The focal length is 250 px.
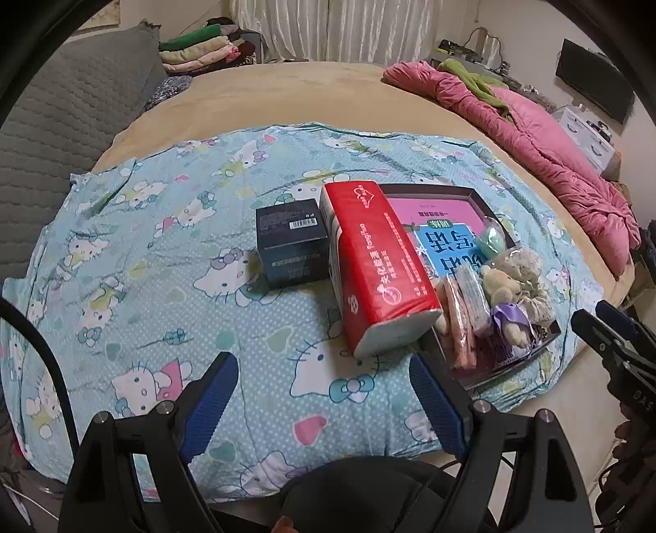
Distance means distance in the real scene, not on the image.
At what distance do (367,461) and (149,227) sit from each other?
453 mm

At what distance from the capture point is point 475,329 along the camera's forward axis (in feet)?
0.709

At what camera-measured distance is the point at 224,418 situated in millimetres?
212

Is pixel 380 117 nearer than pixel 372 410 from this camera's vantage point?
No

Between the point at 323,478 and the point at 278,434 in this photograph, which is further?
the point at 278,434

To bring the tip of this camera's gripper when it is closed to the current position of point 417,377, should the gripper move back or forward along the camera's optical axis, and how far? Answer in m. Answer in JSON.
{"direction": "back", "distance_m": 0.025}

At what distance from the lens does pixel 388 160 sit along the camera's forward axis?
0.461m

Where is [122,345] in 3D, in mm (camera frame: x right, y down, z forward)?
(-250, 72, 230)

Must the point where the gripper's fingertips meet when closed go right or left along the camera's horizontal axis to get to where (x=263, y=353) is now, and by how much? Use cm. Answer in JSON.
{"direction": "left", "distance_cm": 6.5}

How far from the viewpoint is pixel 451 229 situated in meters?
0.361

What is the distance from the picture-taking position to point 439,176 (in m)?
0.453

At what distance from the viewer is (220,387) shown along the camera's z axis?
95 millimetres

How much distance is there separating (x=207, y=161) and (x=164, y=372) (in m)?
0.422

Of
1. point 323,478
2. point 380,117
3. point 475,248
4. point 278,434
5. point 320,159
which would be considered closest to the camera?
point 323,478

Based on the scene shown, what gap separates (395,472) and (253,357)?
188 mm

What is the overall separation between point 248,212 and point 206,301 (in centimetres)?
16.3

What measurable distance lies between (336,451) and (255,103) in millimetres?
895

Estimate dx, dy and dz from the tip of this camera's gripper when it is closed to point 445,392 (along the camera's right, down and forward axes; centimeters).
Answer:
(4.5, 0.5, -5.0)

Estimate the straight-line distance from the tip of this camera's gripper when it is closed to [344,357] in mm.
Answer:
134

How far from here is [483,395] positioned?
0.236m

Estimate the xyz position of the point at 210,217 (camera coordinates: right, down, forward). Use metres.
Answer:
(-0.181, -0.109, 0.355)

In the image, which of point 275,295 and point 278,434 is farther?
point 275,295

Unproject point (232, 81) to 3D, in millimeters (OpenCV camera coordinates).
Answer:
(-447, -981, 844)

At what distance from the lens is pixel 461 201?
0.403 meters

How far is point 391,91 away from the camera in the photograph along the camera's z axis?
0.812m

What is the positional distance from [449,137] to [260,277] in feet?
2.256

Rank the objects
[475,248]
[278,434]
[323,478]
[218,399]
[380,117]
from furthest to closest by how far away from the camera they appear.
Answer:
[380,117] → [475,248] → [278,434] → [323,478] → [218,399]
